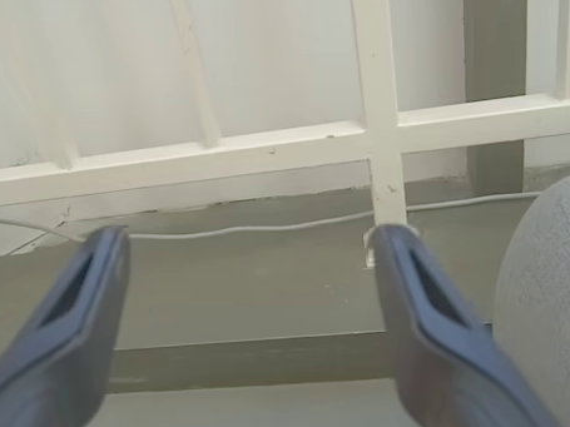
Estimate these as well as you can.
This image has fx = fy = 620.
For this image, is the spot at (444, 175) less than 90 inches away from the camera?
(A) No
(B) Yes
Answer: B
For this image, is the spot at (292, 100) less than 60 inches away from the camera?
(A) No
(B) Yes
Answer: B
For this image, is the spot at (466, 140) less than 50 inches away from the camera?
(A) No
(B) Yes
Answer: B
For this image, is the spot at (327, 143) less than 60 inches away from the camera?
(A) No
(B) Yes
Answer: B
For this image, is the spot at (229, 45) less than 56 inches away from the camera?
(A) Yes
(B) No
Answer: A
